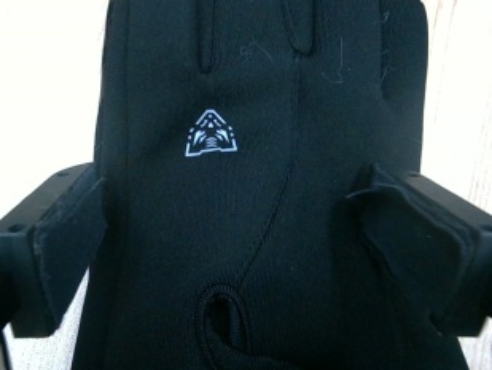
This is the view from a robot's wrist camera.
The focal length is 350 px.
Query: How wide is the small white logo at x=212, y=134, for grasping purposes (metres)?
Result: roughly 0.012 metres
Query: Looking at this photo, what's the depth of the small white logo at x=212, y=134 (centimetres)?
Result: roughly 10.0 centimetres
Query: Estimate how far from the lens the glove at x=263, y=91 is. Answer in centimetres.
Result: roughly 10.4 centimetres
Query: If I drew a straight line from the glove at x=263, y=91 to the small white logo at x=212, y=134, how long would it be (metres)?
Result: roughly 0.021 metres
